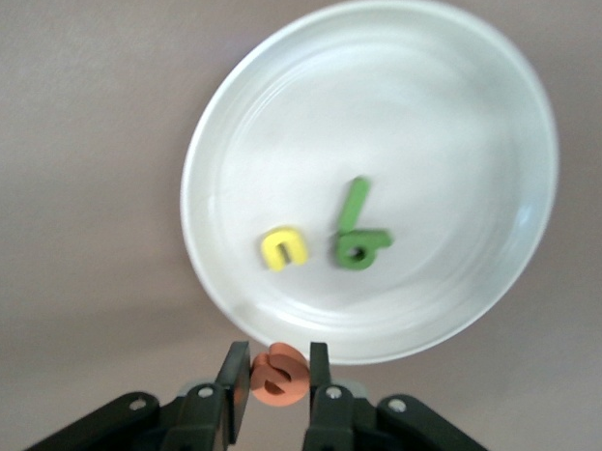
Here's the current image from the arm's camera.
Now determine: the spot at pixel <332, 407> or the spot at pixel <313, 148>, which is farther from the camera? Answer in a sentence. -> The farther one is the spot at pixel <313, 148>.
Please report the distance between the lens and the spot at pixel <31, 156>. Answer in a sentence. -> The depth is 7.7 inches.
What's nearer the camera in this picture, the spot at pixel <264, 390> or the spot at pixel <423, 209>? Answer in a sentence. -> The spot at pixel <264, 390> is closest.
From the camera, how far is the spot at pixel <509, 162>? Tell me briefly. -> Looks like 8.2 inches.
